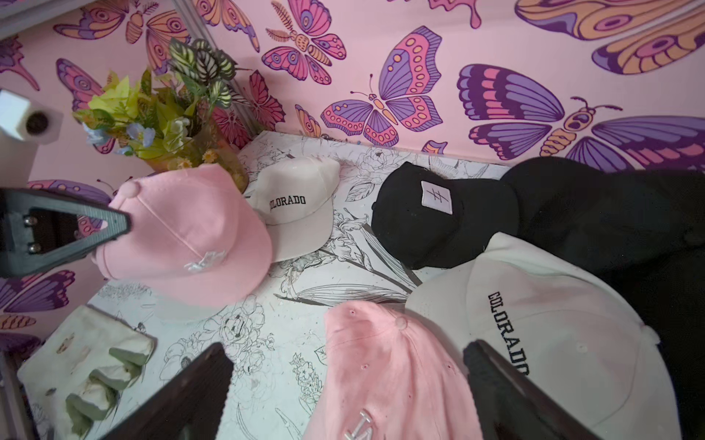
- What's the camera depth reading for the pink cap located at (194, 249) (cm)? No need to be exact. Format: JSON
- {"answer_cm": 25}
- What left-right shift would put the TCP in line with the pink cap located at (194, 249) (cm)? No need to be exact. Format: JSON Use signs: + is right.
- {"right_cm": -16}
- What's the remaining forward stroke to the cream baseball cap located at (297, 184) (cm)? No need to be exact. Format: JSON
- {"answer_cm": 37}
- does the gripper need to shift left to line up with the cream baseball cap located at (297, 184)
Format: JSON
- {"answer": true}
